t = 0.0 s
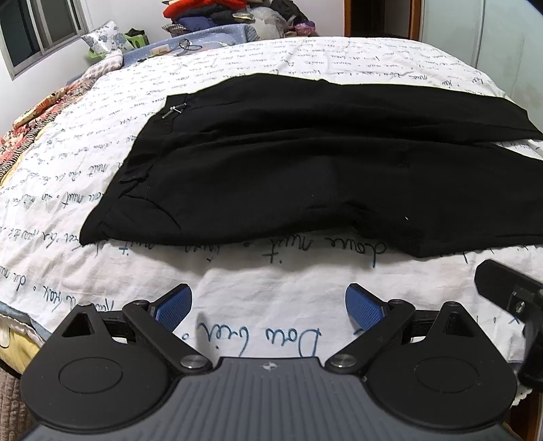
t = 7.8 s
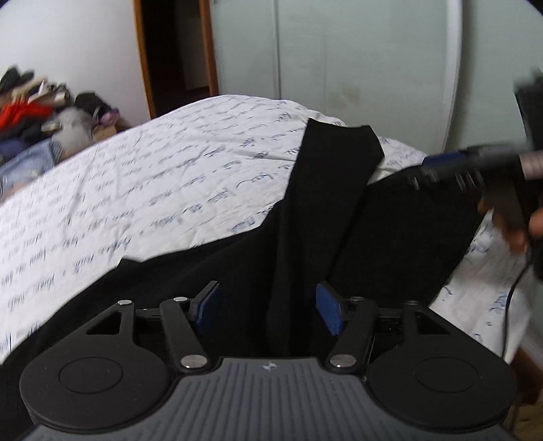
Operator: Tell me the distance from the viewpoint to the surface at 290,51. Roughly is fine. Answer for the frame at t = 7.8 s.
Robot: 852 millimeters
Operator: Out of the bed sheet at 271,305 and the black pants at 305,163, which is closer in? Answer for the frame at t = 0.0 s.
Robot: The bed sheet
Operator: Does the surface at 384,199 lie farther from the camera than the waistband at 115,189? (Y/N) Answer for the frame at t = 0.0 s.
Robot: N
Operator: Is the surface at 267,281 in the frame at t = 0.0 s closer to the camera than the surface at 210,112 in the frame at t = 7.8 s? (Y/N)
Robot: Y
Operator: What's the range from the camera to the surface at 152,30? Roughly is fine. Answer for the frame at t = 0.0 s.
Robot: 2060 millimeters
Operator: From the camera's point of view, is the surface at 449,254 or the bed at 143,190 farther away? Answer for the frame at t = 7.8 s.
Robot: The bed at 143,190
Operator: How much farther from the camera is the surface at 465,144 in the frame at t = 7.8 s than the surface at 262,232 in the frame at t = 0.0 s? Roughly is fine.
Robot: 303 millimeters
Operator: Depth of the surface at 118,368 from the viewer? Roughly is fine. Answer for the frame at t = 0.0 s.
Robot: 50 millimeters
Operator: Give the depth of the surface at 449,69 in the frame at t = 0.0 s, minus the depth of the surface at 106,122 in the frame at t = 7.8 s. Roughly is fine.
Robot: -1434 millimeters
